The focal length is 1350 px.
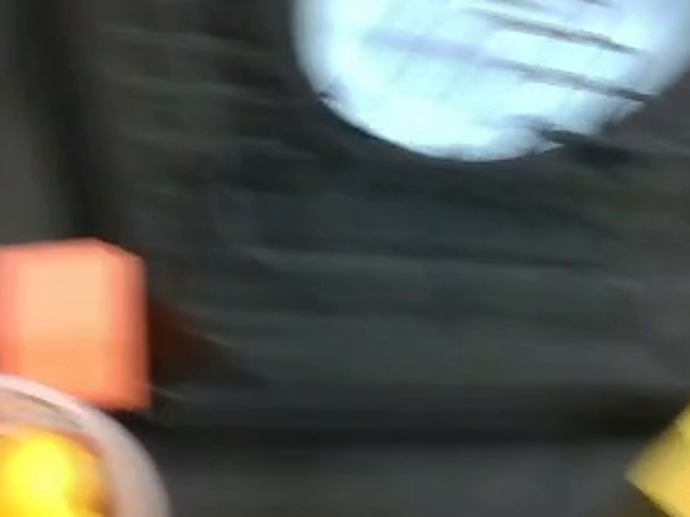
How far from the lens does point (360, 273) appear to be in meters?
0.53

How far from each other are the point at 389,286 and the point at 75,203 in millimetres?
125

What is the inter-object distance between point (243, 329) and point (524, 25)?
188 millimetres

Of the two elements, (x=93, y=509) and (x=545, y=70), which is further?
(x=545, y=70)

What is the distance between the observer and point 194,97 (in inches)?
21.83

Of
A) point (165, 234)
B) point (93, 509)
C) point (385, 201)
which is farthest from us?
point (385, 201)

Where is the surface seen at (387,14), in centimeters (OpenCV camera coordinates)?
(1.7, -9.7, 54.1)

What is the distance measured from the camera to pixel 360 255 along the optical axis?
53.8 cm

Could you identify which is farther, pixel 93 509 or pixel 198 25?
pixel 198 25

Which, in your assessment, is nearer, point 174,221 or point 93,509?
point 93,509

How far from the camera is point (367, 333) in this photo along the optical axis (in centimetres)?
50.8

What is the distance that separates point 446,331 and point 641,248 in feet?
0.50

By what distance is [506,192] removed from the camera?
2.007 ft

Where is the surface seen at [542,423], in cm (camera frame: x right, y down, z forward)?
(7.9, 6.6, 53.9)

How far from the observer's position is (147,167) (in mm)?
496

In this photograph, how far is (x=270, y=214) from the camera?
0.53 m

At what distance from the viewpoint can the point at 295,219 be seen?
21.07 inches

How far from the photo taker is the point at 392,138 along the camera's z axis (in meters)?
0.58

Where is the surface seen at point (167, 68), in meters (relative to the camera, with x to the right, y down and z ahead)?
(-0.072, -0.078, 0.557)

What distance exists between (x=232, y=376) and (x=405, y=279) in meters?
0.11

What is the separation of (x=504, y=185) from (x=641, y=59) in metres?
0.08

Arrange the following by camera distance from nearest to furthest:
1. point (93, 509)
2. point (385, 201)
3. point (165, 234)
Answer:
point (93, 509) → point (165, 234) → point (385, 201)

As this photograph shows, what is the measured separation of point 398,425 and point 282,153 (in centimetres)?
12.7
